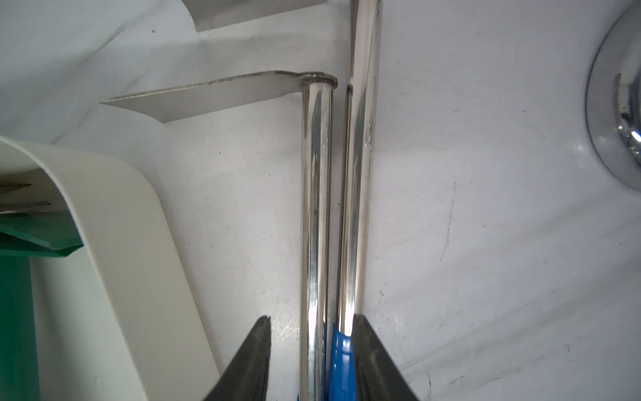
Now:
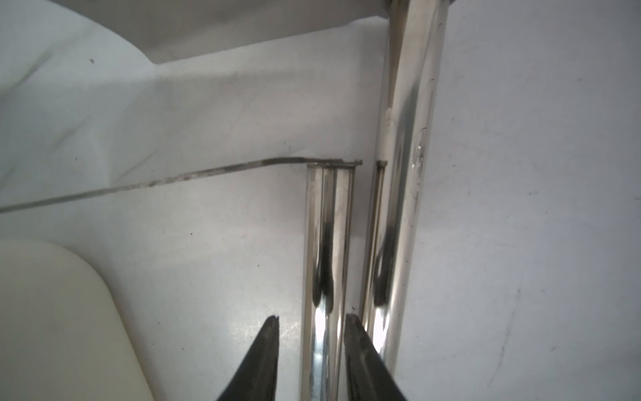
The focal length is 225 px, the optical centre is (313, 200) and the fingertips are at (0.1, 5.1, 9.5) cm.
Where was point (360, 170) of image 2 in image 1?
[337, 94]
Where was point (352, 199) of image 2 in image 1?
[332, 112]
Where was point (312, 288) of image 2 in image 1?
[308, 188]
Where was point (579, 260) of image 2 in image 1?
[493, 158]
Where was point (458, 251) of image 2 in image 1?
[410, 156]
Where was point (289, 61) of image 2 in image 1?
[288, 27]
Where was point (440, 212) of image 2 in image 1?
[395, 127]
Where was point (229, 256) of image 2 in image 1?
[247, 168]
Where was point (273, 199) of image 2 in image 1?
[279, 123]
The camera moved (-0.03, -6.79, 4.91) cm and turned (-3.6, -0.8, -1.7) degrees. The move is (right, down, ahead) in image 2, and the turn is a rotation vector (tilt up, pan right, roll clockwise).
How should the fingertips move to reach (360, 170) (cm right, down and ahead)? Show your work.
Match in image 1: (337, 94)
Lens distortion: small, but non-square pixels can throw off triangulation
Depth ≈ 12.1 cm
Right of the camera = (x - centre x) × depth / focal length = (360 - 313) × 12.1 / 225 = 2.5 cm
Down from the camera = (y - centre y) × depth / focal length = (170 - 200) × 12.1 / 225 = -1.6 cm
Offset = (right, down, depth) - fingertips = (2.5, -1.6, 12.1) - (0.1, 5.1, 9.5) = (2.4, -6.7, 2.6) cm
Between the fingers? no
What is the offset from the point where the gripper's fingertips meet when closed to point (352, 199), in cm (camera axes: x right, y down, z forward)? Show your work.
Match in image 1: (332, 112)
Lens distortion: small, but non-square pixels can throw off triangulation
Depth ≈ 12.4 cm
Right of the camera = (x - centre x) × depth / focal length = (352 - 313) × 12.4 / 225 = 2.1 cm
Down from the camera = (y - centre y) × depth / focal length = (199 - 200) × 12.4 / 225 = -0.1 cm
Offset = (right, down, depth) - fingertips = (2.1, -0.1, 12.4) - (0.1, 5.1, 9.5) = (2.0, -5.2, 2.9) cm
Between the fingers? no
